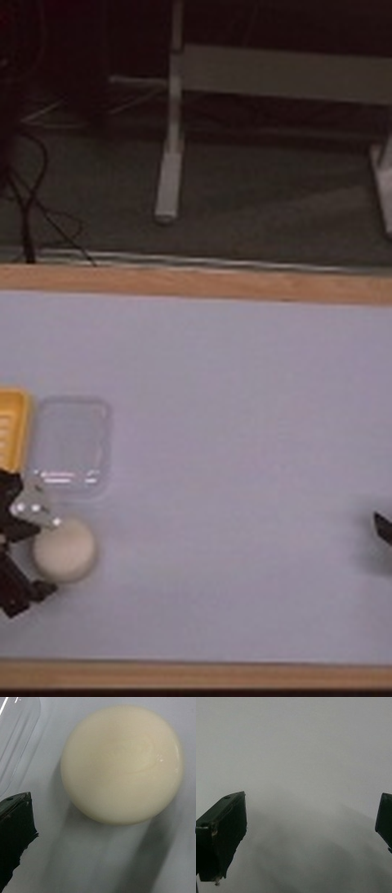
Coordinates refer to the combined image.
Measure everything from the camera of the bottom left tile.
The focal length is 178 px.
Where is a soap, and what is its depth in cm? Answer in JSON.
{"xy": [121, 764], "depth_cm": 8.8}
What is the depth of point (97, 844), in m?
0.122
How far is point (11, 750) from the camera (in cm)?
12.8
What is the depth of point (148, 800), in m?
0.086
